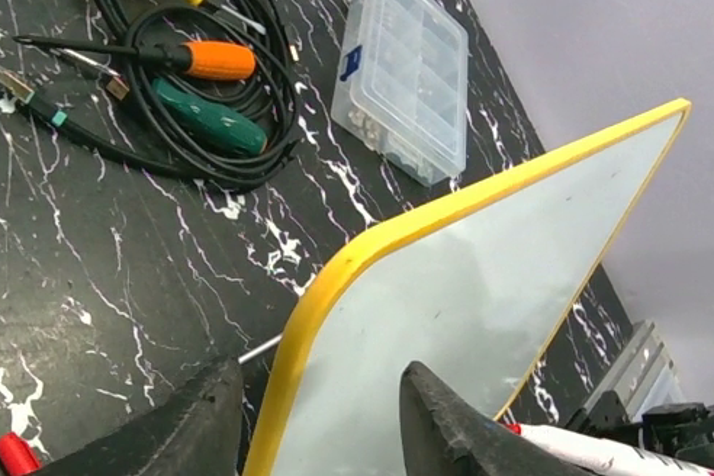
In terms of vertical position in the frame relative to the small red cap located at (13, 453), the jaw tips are further up.
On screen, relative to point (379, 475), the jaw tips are higher.
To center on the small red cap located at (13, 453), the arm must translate left.
